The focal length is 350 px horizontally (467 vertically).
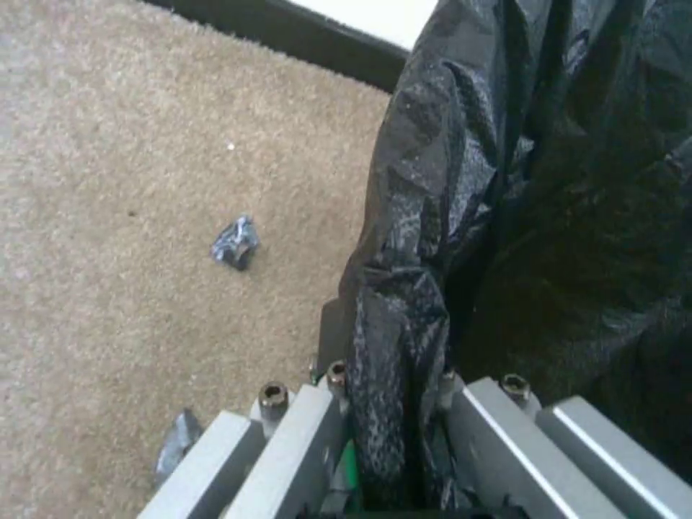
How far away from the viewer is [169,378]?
30.9 cm

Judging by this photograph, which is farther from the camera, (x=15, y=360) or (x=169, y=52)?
(x=169, y=52)

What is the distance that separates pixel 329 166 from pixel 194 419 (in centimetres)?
24.2

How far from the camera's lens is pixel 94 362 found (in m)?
0.295

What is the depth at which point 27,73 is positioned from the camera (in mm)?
343

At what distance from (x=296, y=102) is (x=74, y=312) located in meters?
0.276

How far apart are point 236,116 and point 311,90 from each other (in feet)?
0.311

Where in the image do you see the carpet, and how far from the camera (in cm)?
(145,216), 33.9 cm

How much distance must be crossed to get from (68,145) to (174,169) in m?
0.096

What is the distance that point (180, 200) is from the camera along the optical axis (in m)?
0.353

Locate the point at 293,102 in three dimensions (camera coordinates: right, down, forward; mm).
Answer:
(-62, -144, 418)

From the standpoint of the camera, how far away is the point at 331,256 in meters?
0.385

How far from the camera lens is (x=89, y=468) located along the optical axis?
0.907ft

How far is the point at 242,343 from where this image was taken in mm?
336

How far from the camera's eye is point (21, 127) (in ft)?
1.077

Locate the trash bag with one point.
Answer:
[404,339]

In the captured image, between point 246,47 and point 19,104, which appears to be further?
point 246,47

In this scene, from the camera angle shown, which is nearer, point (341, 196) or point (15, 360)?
point (15, 360)

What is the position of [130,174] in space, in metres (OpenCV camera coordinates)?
(-0.213, -0.066, 0.345)
